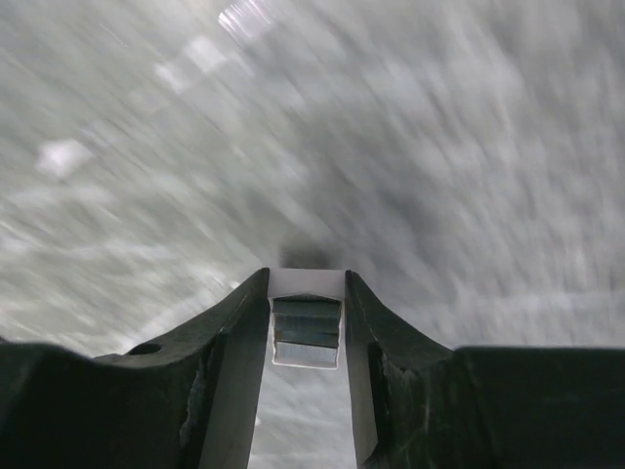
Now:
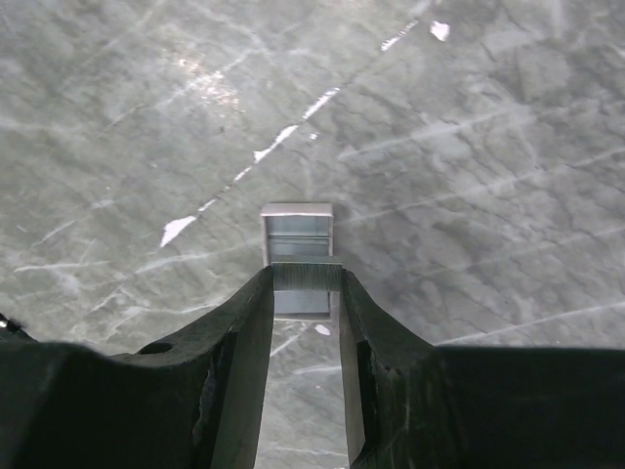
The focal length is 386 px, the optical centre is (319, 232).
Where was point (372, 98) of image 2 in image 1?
[324, 22]
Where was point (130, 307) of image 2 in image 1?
[12, 241]
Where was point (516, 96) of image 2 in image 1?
[506, 52]
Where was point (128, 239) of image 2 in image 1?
[0, 162]
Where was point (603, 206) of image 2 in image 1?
[571, 201]
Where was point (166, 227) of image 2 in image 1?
[50, 153]
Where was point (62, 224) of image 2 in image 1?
out of view
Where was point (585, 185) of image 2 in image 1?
[558, 174]
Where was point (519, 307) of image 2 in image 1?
[457, 292]
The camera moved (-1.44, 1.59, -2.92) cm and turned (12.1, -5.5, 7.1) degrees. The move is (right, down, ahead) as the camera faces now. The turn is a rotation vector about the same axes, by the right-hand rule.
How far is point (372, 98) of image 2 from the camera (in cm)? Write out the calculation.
In image 1: (324, 22)
Lens distortion: small
Corrected for the turn = (324, 22) rotated by (-12.1, 5.5, -7.1) degrees = (340, 116)
Parallax in x = 340 − 372 = -32 px
Pixels from centre = 340 − 319 = 21 px
Depth = (focal length × move right − pixels from centre × move ahead) / parallax = (386 × (-1.44) − 21 × (-2.92)) / (-32) = (-555.84 − (-61.32)) / (-32) = -494.52 / (-32) = 15.5 cm
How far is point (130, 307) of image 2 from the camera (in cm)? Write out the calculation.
In image 1: (12, 241)
Lens distortion: small
Corrected for the turn = (12, 241) rotated by (-12.1, 5.5, -7.1) degrees = (67, 356)
Parallax in x = 67 − 130 = -63 px
Pixels from centre = 67 − 319 = -252 px
Depth = (focal length × move right − pixels from centre × move ahead) / parallax = (386 × (-1.44) − (-252) × (-2.92)) / (-63) = (-555.84 − 735.84) / (-63) = -1291.68 / (-63) = 20.5 cm
